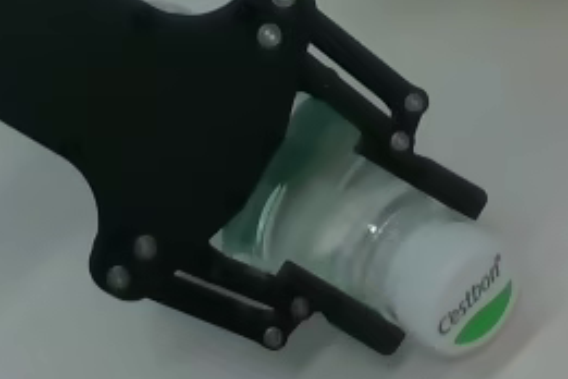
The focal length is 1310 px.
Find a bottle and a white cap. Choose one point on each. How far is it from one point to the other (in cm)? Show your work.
Bottle: pixel (327, 214), depth ≈ 33.6 cm
White cap: pixel (449, 279), depth ≈ 32.3 cm
Difference in the image plane ≈ 3.2 cm
Depth difference = 33.6 − 32.3 = 1.3 cm
Straight-line distance = √(difference in the image plane² + depth difference²) = √(3.2² + 1.3²) = 3.5 cm
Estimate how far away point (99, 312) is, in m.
0.44
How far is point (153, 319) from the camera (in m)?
0.42
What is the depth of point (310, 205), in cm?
33.8
